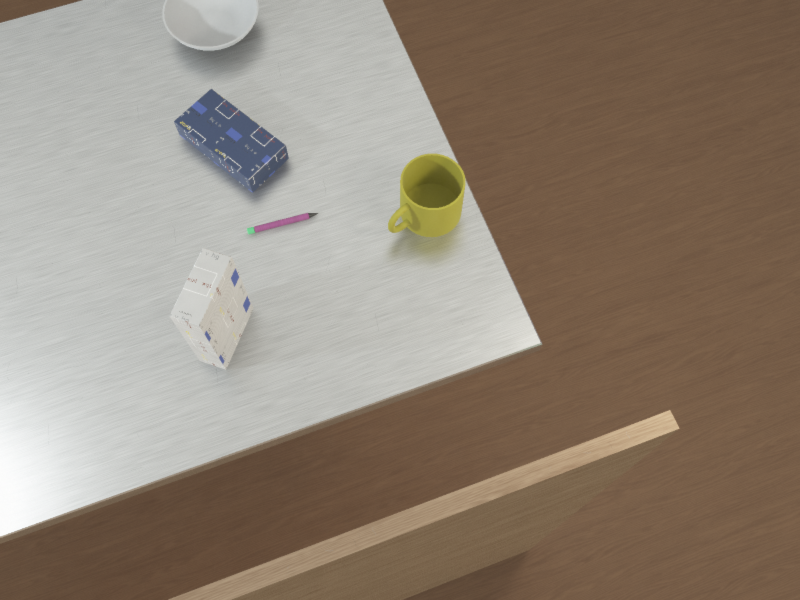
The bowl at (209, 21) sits 1.4 m from the camera.
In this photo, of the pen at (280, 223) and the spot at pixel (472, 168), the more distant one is the spot at pixel (472, 168).
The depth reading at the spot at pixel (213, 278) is 1.0 m.
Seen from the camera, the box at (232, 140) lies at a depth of 1.2 m.
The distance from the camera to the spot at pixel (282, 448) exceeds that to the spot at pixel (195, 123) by 0.6 m.
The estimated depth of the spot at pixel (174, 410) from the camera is 1.1 m.
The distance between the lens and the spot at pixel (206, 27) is 1.4 m.
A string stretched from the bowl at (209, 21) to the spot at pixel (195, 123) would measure 0.2 m.
